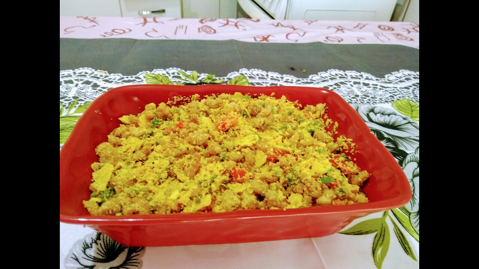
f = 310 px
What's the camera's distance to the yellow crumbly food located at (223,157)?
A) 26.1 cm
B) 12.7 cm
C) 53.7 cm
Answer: A) 26.1 cm
